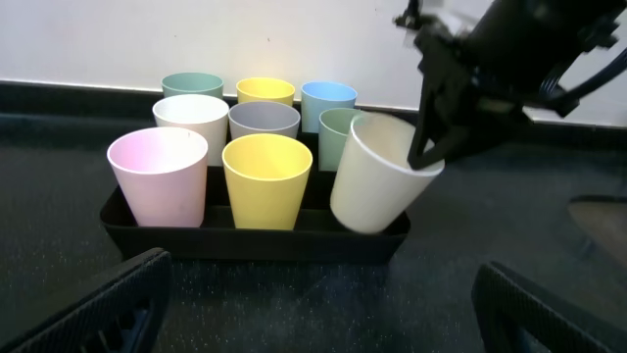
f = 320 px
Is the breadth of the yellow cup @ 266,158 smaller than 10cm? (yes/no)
Yes
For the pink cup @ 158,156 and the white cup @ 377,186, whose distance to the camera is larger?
The pink cup lies farther out.
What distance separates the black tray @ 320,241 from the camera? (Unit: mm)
Looks like 272mm.
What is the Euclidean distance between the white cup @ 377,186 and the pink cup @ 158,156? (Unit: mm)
Looks like 202mm.
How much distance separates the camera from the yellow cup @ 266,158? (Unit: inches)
The depth is 12.2in.
